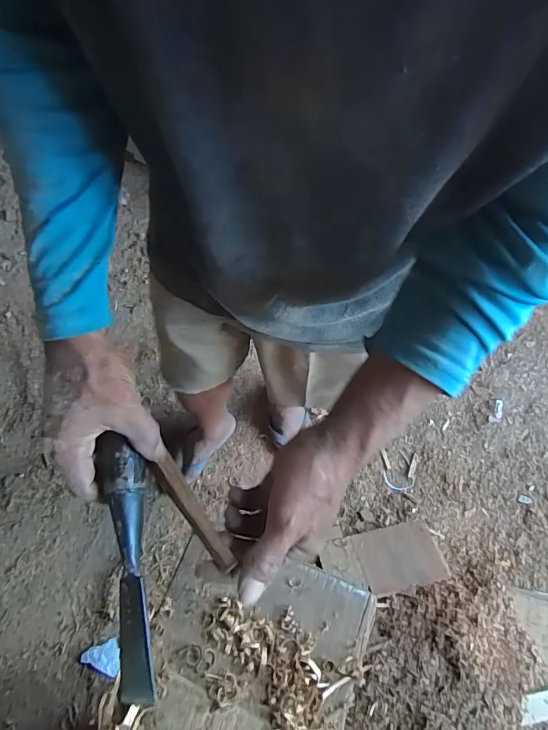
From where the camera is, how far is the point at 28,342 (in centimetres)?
127.0

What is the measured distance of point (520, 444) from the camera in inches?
45.91

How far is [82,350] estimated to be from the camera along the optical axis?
33.0 cm

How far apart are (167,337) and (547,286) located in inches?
18.43

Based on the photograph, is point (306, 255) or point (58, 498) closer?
point (306, 255)

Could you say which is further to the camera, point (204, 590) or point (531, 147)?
point (204, 590)

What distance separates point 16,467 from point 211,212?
110.0 centimetres

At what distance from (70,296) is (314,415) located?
35.96 inches

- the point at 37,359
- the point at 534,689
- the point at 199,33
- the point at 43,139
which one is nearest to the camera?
the point at 199,33

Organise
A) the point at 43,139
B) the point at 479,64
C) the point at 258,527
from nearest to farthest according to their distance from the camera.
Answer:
1. the point at 479,64
2. the point at 43,139
3. the point at 258,527

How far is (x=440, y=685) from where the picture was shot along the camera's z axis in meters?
0.856

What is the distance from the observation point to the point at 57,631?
1004 millimetres

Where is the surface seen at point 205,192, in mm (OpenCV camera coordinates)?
(-47, -119, 299)

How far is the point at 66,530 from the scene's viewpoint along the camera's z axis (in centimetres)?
108.2

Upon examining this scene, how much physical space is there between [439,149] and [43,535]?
120.0cm

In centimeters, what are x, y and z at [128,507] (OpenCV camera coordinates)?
(-11.5, 11.4, 34.5)

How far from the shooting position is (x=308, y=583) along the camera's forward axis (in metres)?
0.448

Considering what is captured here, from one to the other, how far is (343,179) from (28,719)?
1.251 metres

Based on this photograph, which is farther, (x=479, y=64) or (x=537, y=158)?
(x=537, y=158)

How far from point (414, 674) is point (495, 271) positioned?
35.69 inches

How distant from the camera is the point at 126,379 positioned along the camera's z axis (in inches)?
13.78

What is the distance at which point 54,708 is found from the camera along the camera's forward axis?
3.102ft

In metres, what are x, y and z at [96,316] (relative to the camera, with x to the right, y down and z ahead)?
(-0.143, -0.039, 0.349)
